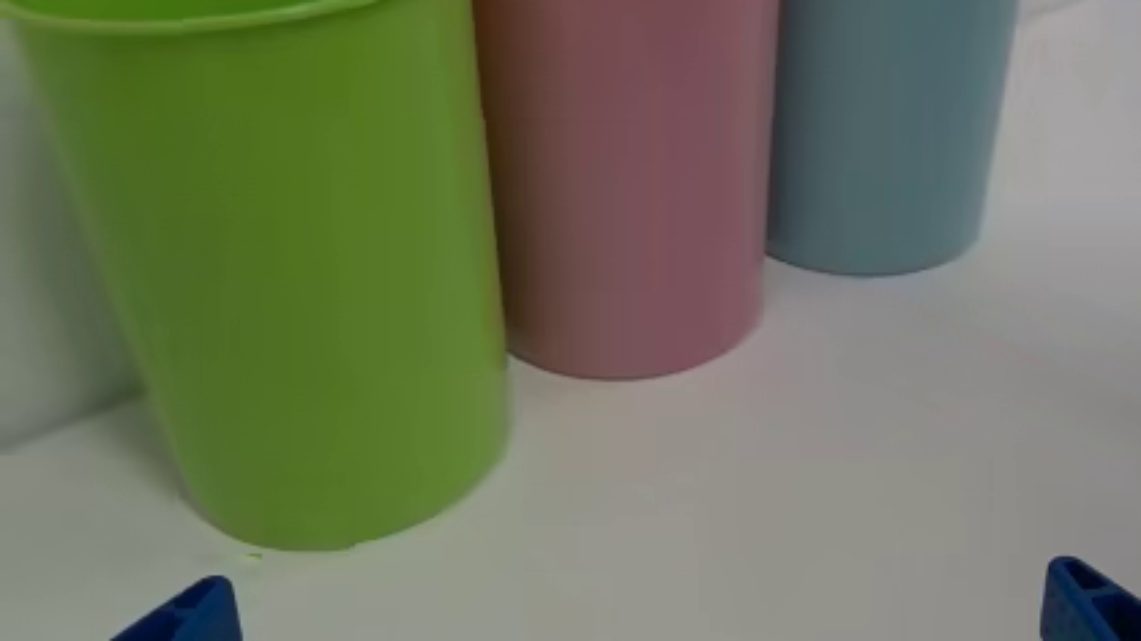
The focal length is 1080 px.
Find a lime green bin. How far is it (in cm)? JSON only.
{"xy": [285, 173], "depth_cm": 34.5}
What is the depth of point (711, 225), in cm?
49.1
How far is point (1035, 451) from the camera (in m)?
0.467
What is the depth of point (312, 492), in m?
0.417
